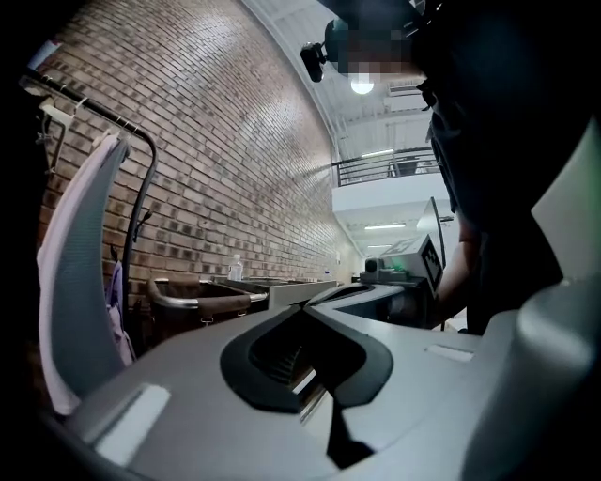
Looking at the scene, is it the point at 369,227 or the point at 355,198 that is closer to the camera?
the point at 355,198

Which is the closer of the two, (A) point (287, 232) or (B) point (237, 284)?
(B) point (237, 284)

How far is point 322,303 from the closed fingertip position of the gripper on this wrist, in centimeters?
2.6

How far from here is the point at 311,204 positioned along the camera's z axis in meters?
2.042

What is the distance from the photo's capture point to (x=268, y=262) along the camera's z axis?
45.04 inches

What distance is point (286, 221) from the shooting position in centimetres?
143.7

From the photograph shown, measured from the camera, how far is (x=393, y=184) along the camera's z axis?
2534 mm

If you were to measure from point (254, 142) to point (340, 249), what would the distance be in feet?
10.121

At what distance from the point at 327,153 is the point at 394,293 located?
3833 millimetres

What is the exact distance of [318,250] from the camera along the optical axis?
2.196 meters

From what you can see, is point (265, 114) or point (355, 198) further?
point (355, 198)

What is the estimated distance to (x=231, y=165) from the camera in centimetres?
85.3

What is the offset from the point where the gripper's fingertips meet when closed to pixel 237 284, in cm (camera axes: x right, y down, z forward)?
(-27.5, 13.7, 45.1)

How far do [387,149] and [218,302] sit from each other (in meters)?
5.652

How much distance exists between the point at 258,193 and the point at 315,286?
0.820m

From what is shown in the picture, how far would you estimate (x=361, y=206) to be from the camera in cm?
281.1

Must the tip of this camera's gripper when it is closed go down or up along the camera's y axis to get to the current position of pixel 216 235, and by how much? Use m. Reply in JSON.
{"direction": "up", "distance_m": 0.077}

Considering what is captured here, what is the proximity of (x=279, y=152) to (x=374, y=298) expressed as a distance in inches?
63.80

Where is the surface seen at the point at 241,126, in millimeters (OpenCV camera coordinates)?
(-464, -907, 913)

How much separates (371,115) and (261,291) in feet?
17.810

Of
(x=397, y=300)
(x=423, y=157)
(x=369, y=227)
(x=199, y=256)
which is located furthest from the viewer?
(x=369, y=227)

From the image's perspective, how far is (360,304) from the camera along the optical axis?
0.401 feet

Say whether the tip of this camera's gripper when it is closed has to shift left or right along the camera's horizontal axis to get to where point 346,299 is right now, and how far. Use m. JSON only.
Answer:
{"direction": "right", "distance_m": 0.039}

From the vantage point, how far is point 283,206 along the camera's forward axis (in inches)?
54.63

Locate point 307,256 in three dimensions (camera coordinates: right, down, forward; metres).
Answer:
(0.099, 0.214, 1.818)

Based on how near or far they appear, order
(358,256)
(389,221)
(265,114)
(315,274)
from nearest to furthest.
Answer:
(265,114), (315,274), (389,221), (358,256)

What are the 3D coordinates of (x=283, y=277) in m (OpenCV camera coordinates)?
(-0.158, 0.362, 1.313)
